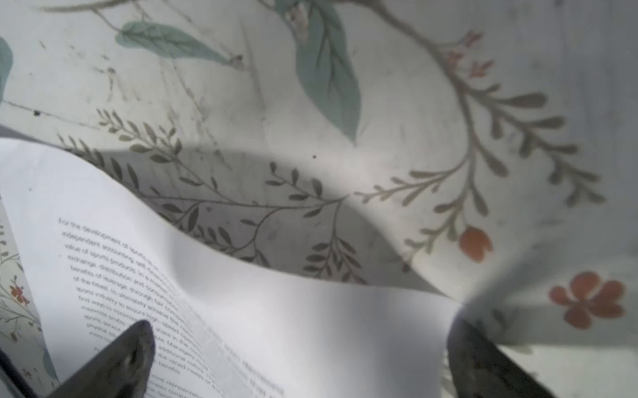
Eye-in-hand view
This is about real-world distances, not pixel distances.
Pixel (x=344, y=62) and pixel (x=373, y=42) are 8mm apart.
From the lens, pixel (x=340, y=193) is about 89mm away.
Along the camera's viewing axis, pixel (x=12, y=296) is 172mm out.
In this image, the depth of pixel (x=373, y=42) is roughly 69mm.
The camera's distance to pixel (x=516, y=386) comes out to 75mm.
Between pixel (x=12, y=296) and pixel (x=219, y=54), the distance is 204mm.
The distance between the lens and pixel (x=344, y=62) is 73mm.
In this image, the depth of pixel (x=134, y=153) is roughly 102mm.
